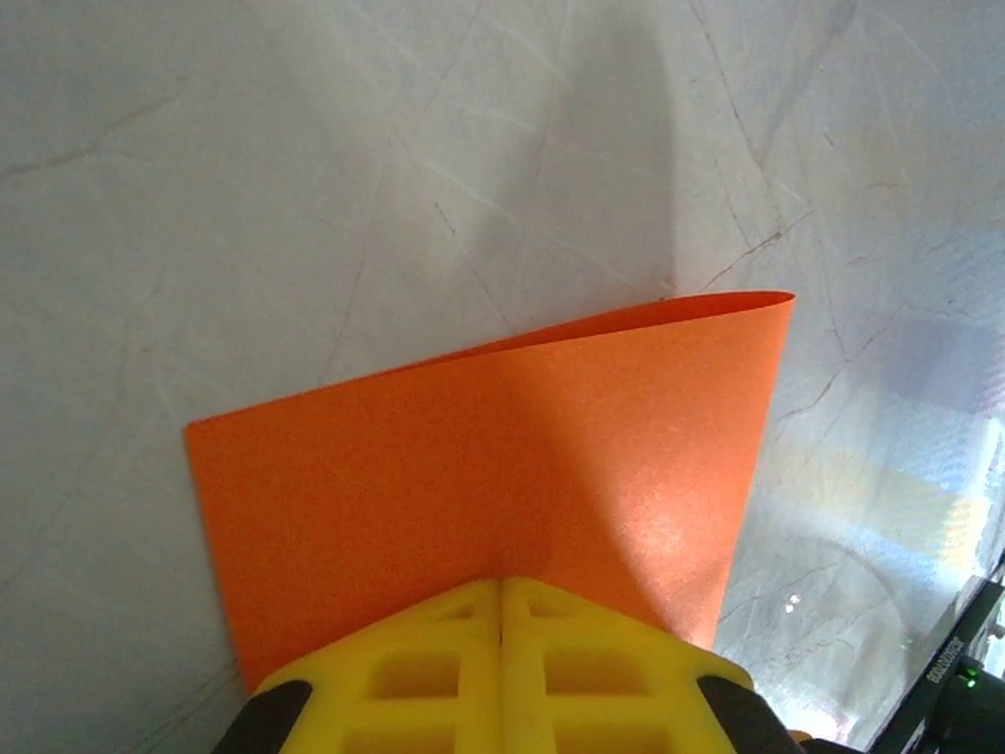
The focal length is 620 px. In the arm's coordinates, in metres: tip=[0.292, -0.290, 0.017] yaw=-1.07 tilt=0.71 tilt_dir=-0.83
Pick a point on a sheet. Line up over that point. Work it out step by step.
Sheet: at (471, 456)
Spot straight below the gripper: (492, 607)
Offset right in the image ≈ -0.005 m
Offset up in the image ≈ 0.028 m
Image right, in the arm's axes = (cos(yaw), sin(yaw)) = (cos(-1.07), sin(-1.07)) = (0.480, -0.877)
Image up, in the arm's axes = (-sin(yaw), cos(yaw)) = (0.877, 0.480)
Move = offset right × image right + offset up × image up = -0.005 × (0.480, -0.877) + 0.028 × (0.877, 0.480) = (0.022, 0.018) m
Goal = tip + move = (0.292, -0.290) + (0.022, 0.018) = (0.314, -0.272) m
Length of the move = √(0.022² + 0.018²) = 0.028 m
Already lined up (within 0.02 m)? 0.028 ≥ 0.02, so no
